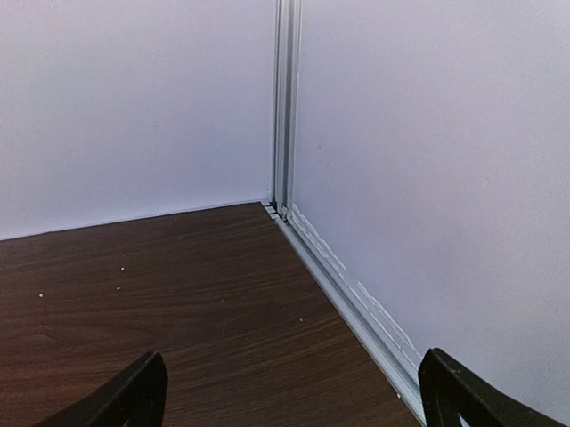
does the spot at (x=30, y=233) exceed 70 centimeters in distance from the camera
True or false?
false
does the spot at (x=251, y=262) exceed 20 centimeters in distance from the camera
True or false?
true
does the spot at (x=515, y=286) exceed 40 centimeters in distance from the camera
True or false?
false
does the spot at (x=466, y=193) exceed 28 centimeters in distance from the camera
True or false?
false
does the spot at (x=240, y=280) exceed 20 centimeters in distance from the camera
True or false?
true
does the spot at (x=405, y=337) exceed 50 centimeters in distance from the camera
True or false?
false
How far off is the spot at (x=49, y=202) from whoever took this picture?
38.6 centimeters
